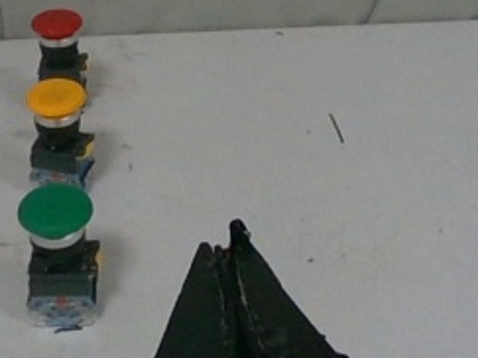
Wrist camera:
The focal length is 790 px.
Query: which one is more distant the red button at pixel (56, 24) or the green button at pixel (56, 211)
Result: red button
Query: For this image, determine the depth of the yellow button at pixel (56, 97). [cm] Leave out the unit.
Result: 48.8
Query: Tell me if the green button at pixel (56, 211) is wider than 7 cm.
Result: No
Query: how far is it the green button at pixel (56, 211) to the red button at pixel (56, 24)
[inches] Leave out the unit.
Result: 8.4
